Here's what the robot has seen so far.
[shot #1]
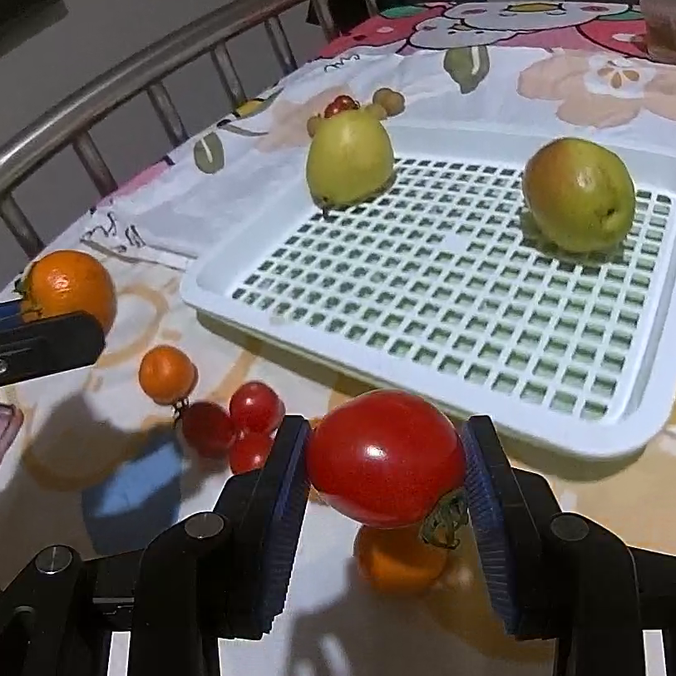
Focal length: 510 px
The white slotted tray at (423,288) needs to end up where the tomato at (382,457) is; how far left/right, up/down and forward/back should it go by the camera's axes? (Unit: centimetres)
left by 2.7, down by 3.7, back by 21.8

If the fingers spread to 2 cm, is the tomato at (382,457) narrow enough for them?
No.

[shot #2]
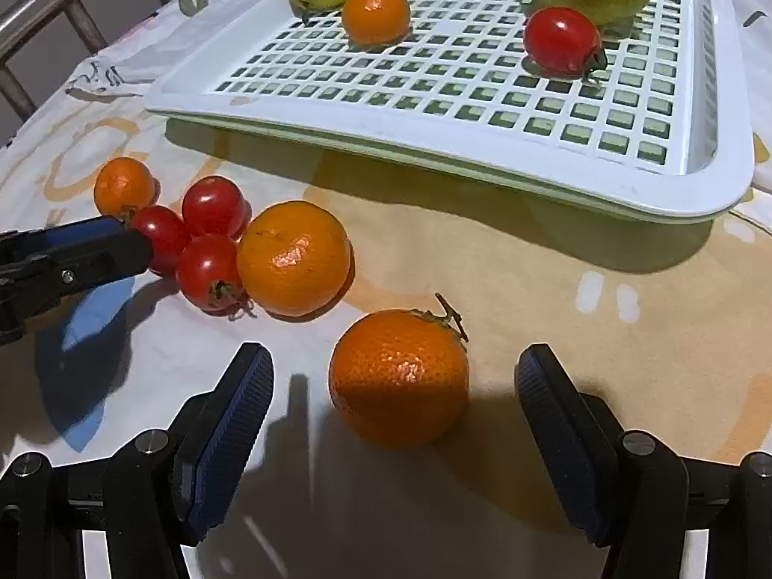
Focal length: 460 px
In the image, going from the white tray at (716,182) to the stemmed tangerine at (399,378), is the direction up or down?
down

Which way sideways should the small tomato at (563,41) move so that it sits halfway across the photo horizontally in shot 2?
left

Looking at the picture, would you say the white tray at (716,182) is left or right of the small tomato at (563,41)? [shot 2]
right

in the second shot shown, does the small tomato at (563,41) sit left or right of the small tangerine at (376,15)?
right

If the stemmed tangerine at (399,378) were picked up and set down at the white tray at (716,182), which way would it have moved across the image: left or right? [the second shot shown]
right

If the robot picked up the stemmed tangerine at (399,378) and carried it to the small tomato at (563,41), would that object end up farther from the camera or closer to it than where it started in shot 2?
farther

